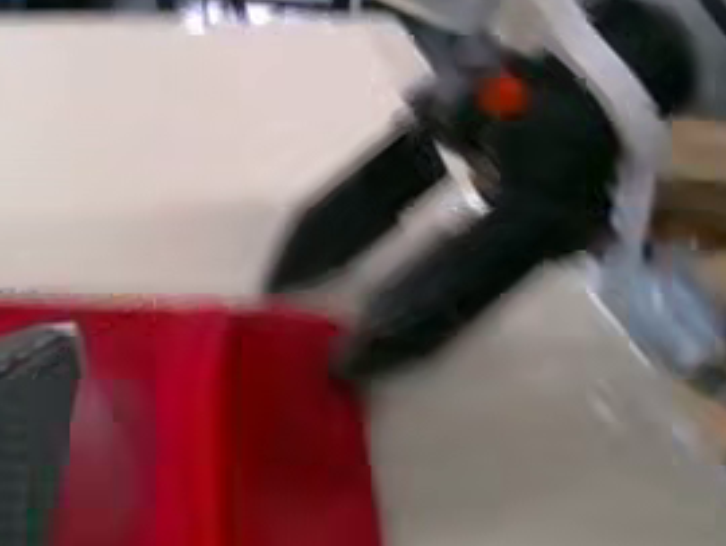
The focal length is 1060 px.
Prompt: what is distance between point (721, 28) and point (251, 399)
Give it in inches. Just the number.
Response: 6.6

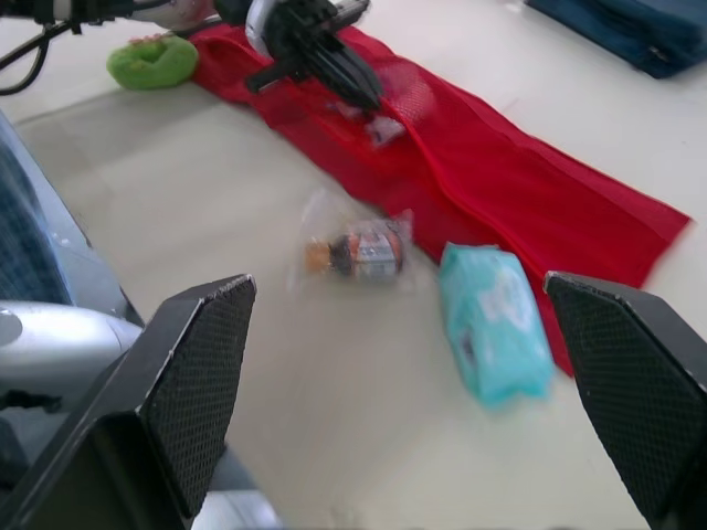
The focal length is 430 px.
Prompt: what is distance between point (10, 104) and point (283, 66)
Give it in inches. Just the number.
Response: 9.6

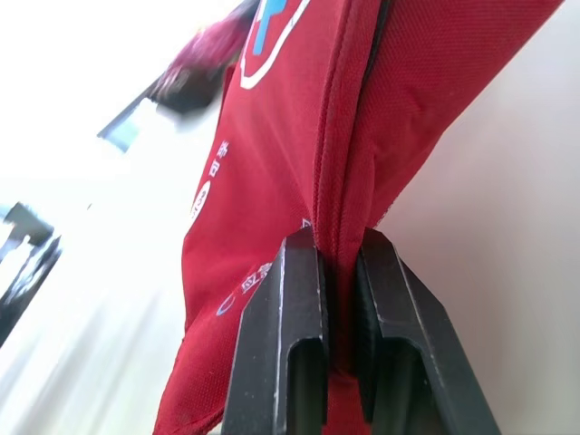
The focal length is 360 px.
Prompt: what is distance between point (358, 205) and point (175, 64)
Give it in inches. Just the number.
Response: 23.0

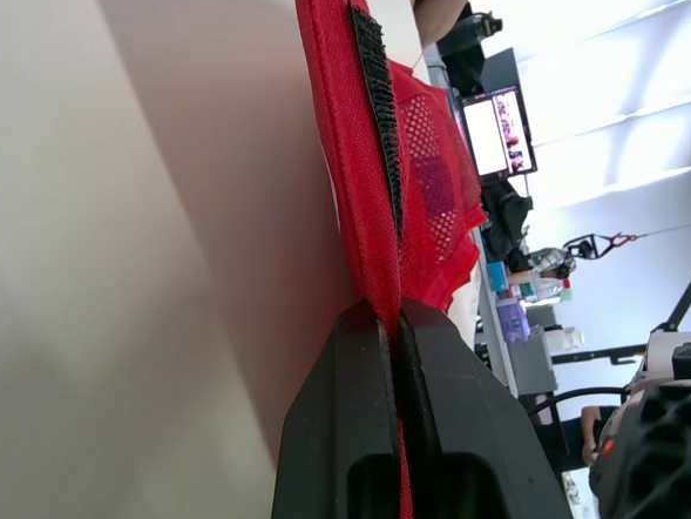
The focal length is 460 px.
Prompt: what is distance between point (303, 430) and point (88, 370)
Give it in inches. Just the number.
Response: 1.6

